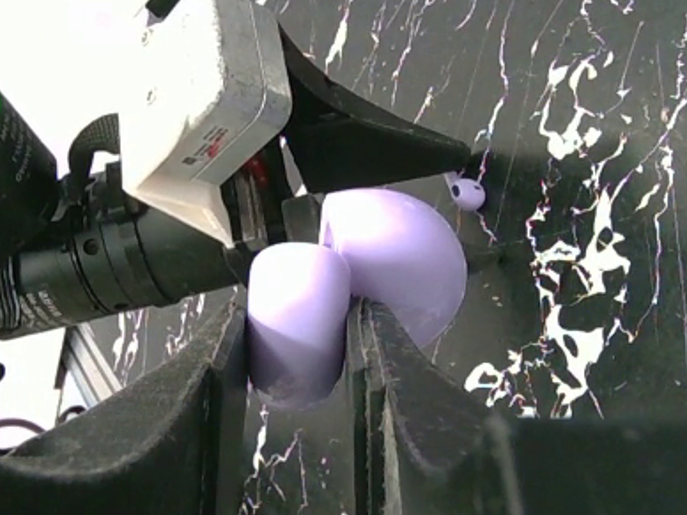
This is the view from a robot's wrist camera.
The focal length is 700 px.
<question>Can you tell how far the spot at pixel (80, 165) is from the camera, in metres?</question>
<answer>About 0.252 metres</answer>
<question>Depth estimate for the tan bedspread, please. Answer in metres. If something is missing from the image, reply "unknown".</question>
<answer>unknown</answer>
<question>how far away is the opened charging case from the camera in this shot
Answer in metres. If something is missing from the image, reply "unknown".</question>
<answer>About 0.140 metres</answer>
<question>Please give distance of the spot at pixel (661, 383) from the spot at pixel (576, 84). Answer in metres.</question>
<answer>About 0.121 metres</answer>
